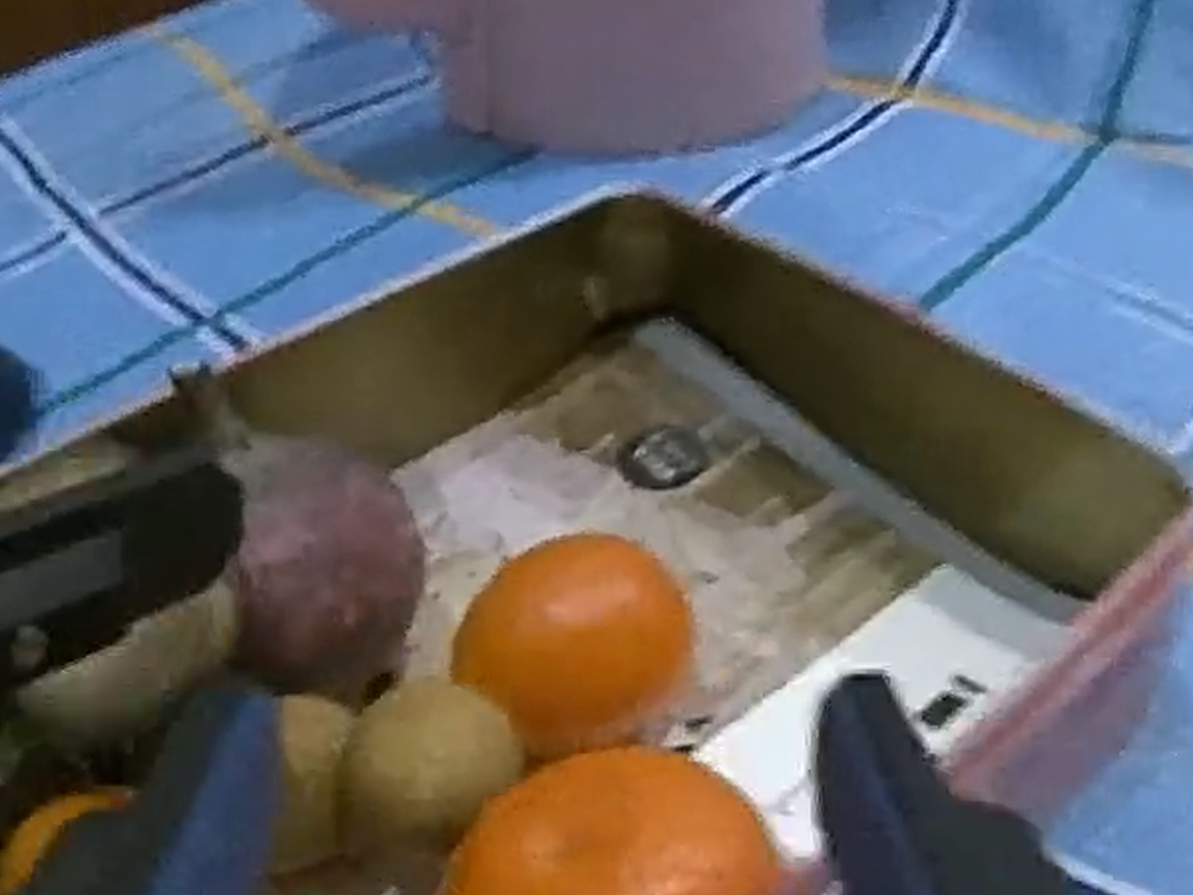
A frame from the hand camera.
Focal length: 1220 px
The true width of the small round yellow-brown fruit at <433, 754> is 2.7 centimeters.
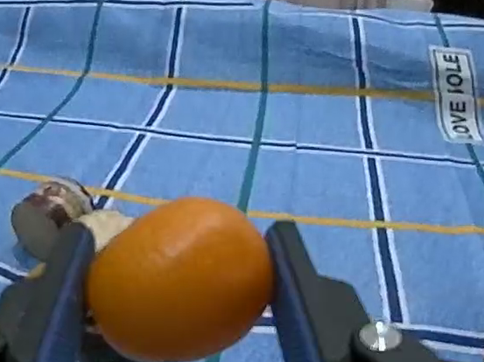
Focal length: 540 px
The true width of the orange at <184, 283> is 3.8 centimeters.
